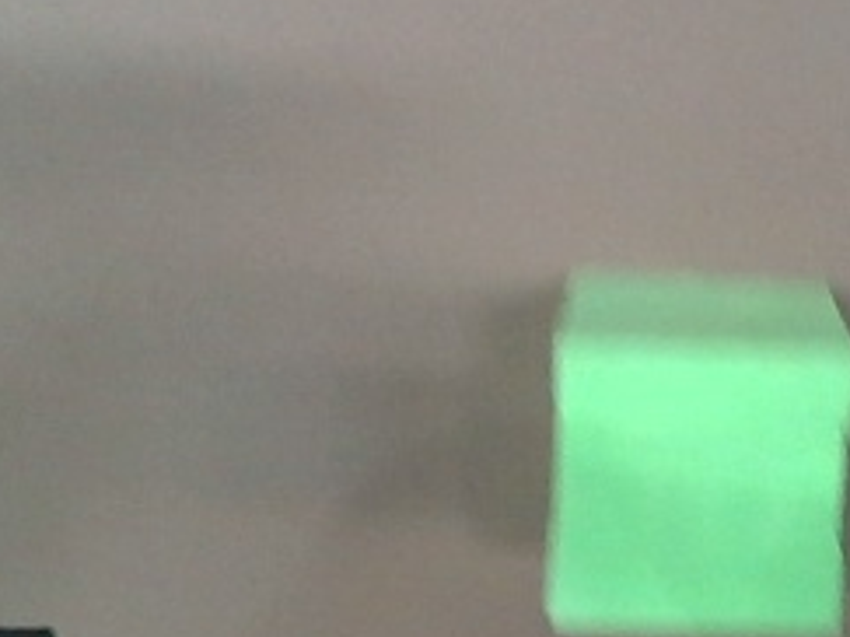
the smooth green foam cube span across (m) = 0.056
